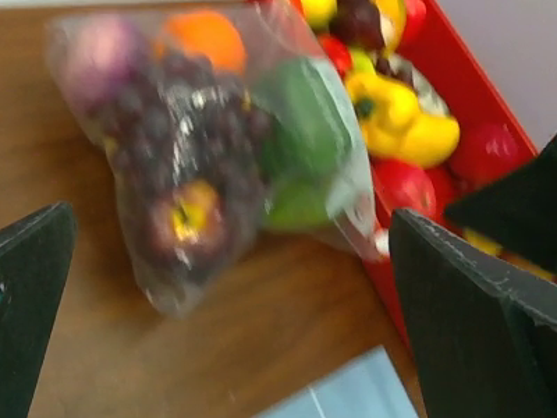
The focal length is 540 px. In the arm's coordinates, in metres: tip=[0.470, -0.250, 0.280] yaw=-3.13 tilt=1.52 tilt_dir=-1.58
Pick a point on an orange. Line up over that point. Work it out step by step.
Orange: at (202, 31)
Going straight down, the gripper lands at: (47, 406)
Gap right in the picture ≈ 0.037 m
Gap up in the picture ≈ 0.237 m
Picture right, in the arm's axes = (cos(yaw), sin(yaw)) = (cos(-3.13), sin(-3.13)) = (-1.000, -0.012)
Picture up, in the arm's axes = (-sin(yaw), cos(yaw)) = (0.012, -1.000)
Move = gap right × picture right + gap up × picture up = 0.037 × (-1.000, -0.012) + 0.237 × (0.012, -1.000) = (-0.034, -0.237) m
New position = tip + move = (0.470, -0.250) + (-0.034, -0.237) = (0.436, -0.487) m
Length of the move = √((-0.034)² + (-0.237)²) = 0.239 m
Already lined up (within 0.02 m)? 0.239 ≥ 0.02, so no
